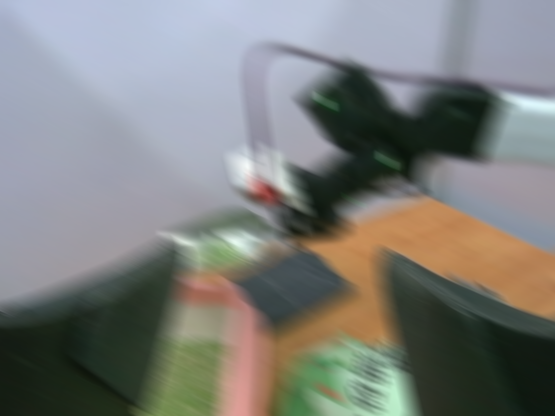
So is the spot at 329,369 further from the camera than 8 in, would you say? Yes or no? yes
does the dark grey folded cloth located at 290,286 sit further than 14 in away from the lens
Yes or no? yes
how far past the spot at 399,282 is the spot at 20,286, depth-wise 22.1 in
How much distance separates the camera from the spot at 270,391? 21.2 in
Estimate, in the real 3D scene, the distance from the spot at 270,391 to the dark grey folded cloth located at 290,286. 8.8 in
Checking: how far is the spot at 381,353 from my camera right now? 15.5 in
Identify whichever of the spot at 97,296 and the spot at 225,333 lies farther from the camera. the spot at 225,333
